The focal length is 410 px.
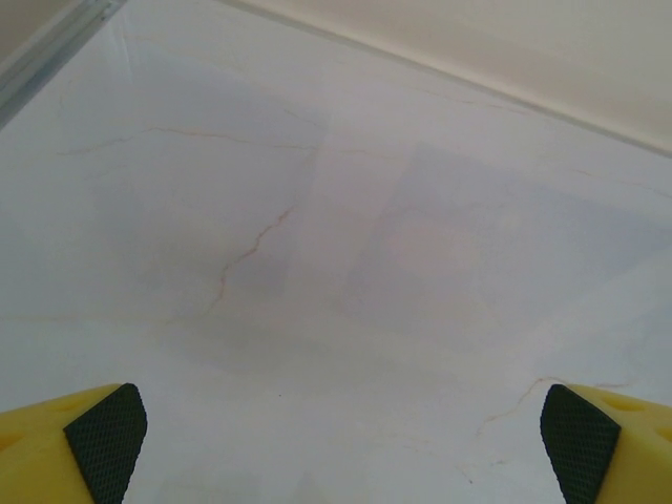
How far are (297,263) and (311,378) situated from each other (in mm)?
78

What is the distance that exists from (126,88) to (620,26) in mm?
452

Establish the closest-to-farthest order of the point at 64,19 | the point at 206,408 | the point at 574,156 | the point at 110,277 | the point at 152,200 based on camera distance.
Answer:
the point at 206,408, the point at 110,277, the point at 152,200, the point at 64,19, the point at 574,156

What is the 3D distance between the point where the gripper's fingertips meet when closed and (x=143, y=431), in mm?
47

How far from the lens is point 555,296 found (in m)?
0.32

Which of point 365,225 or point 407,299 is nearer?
point 407,299

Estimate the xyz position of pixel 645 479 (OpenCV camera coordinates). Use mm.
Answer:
(48, 36, 64)

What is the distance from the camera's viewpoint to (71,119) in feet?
0.99

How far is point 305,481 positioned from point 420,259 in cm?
16.6

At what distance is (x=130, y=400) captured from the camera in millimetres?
89

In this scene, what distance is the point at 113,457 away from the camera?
83 mm

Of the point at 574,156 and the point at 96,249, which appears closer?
the point at 96,249

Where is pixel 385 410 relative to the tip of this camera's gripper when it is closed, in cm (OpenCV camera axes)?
(2.8, 5.9, 15.1)

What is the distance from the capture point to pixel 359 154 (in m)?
0.35

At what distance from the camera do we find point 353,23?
435mm

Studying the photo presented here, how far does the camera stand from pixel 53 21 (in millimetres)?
350

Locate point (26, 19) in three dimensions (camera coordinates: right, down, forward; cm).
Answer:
(-25.8, -19.3, 34.1)

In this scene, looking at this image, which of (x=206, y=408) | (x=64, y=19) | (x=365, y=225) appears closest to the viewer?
(x=206, y=408)

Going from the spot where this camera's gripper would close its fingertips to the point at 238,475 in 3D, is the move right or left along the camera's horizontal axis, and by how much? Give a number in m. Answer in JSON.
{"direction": "left", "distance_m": 0.052}

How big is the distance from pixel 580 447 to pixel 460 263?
0.24 metres

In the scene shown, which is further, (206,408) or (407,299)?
(407,299)

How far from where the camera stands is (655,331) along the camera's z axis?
1.069ft

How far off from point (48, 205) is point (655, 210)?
0.52 metres

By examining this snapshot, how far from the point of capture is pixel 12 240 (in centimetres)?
24.5

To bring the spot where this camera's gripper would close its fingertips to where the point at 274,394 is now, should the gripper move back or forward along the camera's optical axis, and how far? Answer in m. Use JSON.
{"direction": "forward", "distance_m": 0.141}

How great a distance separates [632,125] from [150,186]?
508 millimetres

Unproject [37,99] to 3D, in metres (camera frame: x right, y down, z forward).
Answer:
(-0.222, -0.113, 0.304)
